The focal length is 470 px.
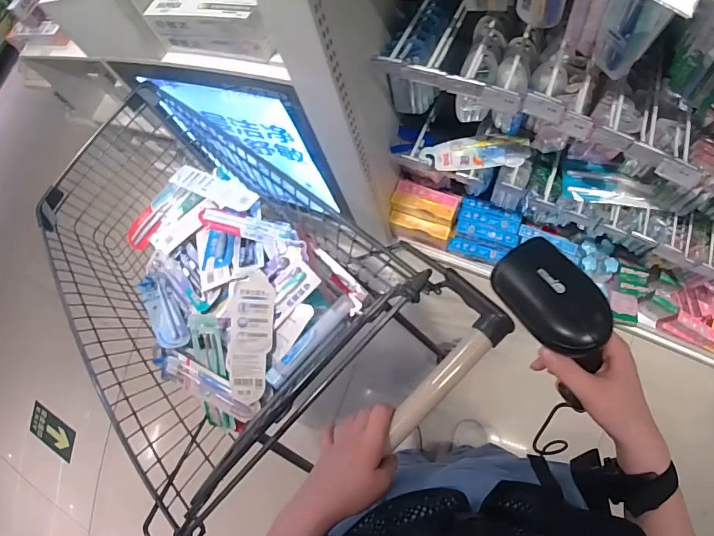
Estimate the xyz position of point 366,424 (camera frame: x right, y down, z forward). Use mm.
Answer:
(7, 145, 425)

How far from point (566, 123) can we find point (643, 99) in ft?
0.596

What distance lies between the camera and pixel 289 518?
35.9 cm

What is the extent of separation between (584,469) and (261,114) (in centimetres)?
86.6

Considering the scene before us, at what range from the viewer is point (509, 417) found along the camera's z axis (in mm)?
1328

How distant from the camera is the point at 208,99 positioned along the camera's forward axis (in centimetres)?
96.6

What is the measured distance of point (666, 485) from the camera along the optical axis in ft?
0.977

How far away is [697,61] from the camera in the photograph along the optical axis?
0.454 metres

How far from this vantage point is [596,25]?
523mm

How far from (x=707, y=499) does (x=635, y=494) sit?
1406 mm

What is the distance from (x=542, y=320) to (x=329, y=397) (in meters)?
1.184

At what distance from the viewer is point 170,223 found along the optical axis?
1.037 meters

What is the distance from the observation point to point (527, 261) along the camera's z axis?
34.5 centimetres

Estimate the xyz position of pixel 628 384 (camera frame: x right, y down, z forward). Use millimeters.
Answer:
(211, 89, 317)

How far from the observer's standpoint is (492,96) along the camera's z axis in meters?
0.635

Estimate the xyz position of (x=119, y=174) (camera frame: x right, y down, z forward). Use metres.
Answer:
(-0.547, -0.224, 0.968)
